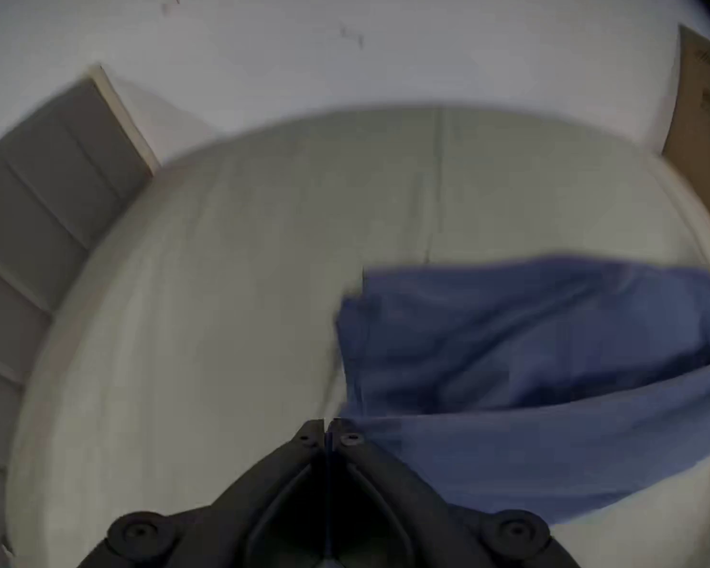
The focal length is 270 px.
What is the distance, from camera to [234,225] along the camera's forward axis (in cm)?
25.8

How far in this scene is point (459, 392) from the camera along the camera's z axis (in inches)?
5.27

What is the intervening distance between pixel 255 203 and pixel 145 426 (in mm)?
239

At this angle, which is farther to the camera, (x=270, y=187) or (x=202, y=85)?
(x=202, y=85)

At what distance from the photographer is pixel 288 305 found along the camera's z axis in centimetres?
18.6

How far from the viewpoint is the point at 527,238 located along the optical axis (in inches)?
7.77

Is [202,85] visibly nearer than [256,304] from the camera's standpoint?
No

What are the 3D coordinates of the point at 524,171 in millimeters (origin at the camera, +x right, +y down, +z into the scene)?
(193, -130, 257)

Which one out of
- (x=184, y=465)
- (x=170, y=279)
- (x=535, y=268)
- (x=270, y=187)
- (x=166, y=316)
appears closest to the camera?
(x=184, y=465)

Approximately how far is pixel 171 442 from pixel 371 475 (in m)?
0.15

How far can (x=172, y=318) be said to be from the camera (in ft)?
0.64

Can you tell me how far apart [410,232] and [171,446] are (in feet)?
0.78

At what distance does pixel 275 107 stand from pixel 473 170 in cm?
47.1

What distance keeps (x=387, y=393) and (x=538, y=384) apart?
91mm

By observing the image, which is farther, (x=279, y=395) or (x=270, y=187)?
(x=270, y=187)

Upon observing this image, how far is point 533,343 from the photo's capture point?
0.14 meters

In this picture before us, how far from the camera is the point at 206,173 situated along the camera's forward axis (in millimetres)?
364

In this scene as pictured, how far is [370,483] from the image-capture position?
6.3 cm

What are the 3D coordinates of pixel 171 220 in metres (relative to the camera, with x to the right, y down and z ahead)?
(-0.237, -0.091, 0.299)

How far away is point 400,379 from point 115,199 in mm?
713

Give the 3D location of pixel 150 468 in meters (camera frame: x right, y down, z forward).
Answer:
(-0.136, 0.123, 0.118)

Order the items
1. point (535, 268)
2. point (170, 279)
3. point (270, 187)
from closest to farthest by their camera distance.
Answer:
point (535, 268) → point (170, 279) → point (270, 187)

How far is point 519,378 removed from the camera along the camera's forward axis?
0.432 ft
